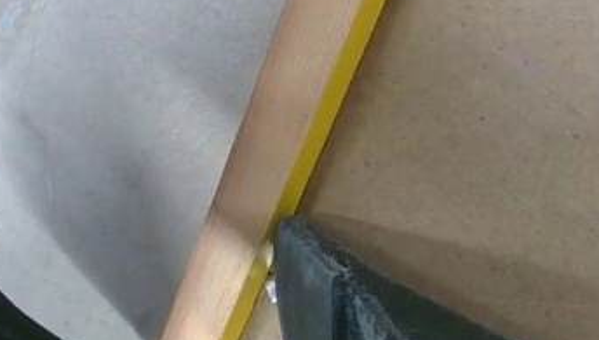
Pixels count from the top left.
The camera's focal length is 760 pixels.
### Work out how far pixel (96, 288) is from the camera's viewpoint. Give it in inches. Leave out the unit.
8.6

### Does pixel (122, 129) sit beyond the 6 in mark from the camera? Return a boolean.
true

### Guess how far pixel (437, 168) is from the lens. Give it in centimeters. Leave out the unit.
14.3

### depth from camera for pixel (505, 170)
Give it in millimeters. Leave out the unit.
137

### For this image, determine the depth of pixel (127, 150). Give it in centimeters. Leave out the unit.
20.2

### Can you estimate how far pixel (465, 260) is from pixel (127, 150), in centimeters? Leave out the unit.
9.8

